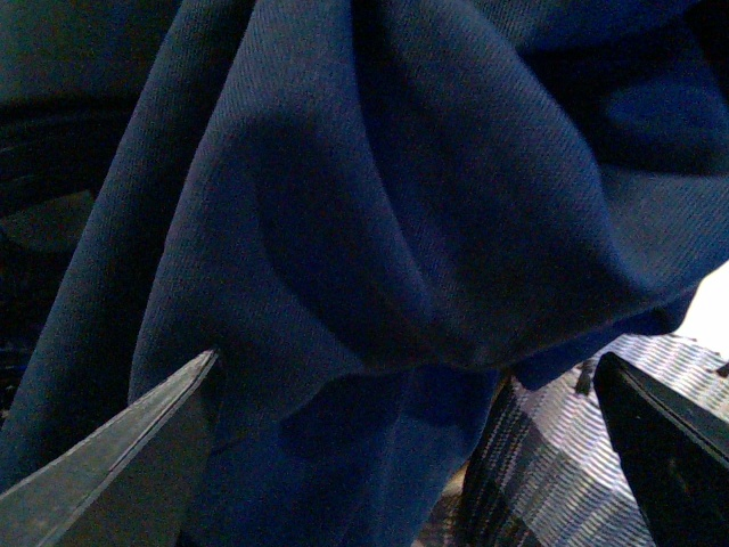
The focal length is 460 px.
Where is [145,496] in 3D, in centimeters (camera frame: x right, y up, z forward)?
(-3.5, -3.4, 7.2)

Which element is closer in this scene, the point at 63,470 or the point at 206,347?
the point at 63,470

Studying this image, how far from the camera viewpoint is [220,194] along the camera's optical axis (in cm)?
9.1

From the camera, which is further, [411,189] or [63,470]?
[411,189]

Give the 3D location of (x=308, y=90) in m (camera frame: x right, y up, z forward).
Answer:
(-0.010, 0.034, 0.081)

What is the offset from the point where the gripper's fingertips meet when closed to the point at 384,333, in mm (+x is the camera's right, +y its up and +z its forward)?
(-5, 5, 11)

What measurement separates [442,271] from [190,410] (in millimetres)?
60

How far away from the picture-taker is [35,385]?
11.7cm

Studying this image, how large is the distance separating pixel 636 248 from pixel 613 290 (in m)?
0.01

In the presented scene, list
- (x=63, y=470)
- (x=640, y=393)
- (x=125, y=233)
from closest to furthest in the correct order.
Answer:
(x=63, y=470) < (x=640, y=393) < (x=125, y=233)

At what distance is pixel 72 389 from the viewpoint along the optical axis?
0.12 m

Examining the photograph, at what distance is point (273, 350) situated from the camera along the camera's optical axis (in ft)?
0.35

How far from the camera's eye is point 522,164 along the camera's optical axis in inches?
3.34

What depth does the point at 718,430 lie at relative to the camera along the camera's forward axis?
0.07 meters

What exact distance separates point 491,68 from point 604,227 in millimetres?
37

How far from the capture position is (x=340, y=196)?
92mm

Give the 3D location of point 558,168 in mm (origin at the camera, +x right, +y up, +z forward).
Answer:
(36, 21, 84)

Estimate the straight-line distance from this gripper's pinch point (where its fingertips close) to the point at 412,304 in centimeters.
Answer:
1.3

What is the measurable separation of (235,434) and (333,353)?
32 mm

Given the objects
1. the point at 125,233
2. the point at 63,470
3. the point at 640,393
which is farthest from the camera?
the point at 125,233

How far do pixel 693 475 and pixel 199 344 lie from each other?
97 mm

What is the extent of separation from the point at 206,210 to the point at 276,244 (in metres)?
0.02

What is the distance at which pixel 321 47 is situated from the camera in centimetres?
8.1

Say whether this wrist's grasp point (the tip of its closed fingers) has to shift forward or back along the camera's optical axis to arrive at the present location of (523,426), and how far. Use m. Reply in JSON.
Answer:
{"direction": "forward", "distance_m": 0.481}

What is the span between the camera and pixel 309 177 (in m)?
0.09

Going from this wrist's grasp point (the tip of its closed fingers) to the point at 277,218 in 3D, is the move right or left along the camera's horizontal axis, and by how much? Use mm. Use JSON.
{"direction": "left", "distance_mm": 29}

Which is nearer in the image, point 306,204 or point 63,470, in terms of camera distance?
point 63,470
